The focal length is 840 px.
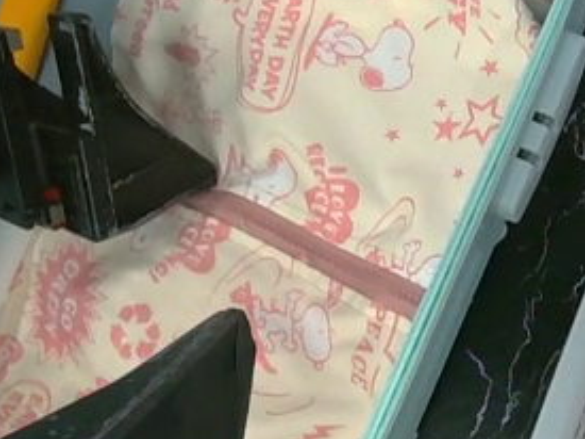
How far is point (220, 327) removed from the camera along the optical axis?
0.472 ft

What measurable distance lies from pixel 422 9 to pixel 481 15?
0.033 metres

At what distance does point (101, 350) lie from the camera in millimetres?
445

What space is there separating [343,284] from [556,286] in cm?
11.2

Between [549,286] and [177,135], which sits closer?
[549,286]

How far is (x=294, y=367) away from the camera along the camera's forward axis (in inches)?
16.12

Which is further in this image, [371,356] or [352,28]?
[352,28]

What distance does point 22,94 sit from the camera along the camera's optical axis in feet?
1.238

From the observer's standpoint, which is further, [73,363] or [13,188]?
[73,363]

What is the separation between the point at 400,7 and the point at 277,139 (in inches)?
3.56

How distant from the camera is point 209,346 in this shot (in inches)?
5.23

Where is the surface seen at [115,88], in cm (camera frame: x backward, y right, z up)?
(-39.7, -7.9, 5.9)

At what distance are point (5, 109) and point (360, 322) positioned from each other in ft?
0.593

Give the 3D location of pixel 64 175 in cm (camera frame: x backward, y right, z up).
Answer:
(-39.3, -10.0, 1.9)

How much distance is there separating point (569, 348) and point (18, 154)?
0.245 m

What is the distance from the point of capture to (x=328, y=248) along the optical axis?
1.368 feet

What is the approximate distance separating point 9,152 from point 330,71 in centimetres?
15.3

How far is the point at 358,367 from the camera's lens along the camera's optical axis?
0.395 meters

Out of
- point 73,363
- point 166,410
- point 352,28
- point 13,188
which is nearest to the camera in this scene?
point 166,410

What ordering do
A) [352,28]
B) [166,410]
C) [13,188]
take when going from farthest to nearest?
[352,28], [13,188], [166,410]

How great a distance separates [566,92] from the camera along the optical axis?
1.129 feet

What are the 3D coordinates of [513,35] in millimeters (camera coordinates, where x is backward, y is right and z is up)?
(-378, 102, 86)

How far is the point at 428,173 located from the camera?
1.307 ft
